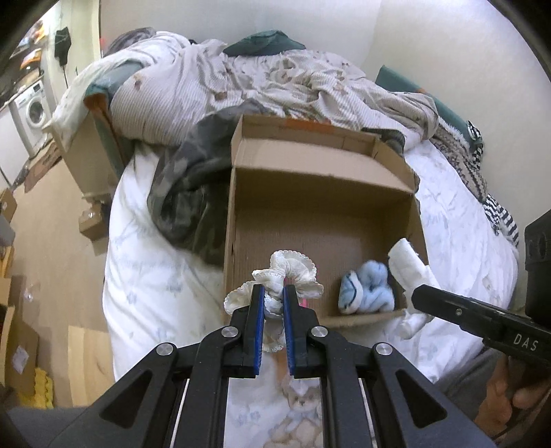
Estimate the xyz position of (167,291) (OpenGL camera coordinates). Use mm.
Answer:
(-155, -84, -276)

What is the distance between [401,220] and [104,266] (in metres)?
1.071

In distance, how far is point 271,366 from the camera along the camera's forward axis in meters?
0.245

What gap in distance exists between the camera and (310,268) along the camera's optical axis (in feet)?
0.451

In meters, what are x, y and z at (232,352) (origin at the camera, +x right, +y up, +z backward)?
(-0.016, -0.046, -0.073)

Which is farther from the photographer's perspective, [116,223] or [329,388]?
[116,223]

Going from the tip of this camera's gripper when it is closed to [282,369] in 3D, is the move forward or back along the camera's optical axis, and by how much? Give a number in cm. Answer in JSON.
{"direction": "forward", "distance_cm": 10.6}

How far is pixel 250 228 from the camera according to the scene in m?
0.335

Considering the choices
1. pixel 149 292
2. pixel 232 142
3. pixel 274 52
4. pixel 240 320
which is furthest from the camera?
pixel 274 52

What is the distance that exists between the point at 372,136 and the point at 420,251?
0.894 ft

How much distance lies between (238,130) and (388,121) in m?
0.654

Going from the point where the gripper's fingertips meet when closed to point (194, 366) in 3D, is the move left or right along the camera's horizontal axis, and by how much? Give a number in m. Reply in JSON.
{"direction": "left", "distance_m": 0.026}

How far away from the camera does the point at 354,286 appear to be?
288mm

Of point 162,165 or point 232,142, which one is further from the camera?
point 162,165

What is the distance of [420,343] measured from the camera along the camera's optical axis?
0.909ft

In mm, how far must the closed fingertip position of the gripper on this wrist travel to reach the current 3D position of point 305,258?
30

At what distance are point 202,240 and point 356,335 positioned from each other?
0.279 meters

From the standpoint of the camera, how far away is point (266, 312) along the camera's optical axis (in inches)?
4.68

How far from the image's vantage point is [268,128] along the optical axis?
1.243ft

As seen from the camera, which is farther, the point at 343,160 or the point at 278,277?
the point at 343,160

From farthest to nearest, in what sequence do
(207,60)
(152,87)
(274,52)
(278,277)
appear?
(274,52)
(207,60)
(152,87)
(278,277)

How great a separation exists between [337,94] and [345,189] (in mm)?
365

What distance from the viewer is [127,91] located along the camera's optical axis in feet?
0.978

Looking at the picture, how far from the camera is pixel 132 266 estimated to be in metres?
0.287

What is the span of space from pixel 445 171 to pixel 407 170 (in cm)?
64.0

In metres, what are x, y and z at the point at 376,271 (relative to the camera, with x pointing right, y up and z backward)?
(0.152, -0.055, -0.284)

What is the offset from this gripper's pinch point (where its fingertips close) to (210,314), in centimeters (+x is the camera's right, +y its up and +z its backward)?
(-8.6, -7.6, -13.9)
